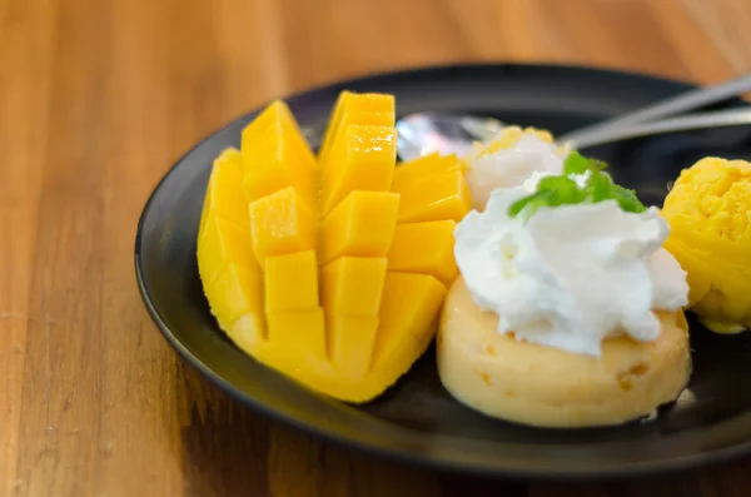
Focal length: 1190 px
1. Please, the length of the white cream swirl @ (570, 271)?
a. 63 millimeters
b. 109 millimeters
a.
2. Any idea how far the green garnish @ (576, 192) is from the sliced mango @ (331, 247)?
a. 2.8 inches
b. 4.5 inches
a.
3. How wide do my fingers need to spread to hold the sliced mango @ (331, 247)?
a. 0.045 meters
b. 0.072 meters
b.
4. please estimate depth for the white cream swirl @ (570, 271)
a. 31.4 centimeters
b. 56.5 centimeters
a.
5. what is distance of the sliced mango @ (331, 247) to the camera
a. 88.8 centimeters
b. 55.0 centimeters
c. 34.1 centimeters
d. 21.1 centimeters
c.
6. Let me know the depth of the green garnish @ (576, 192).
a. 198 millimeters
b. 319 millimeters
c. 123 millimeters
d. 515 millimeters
b.
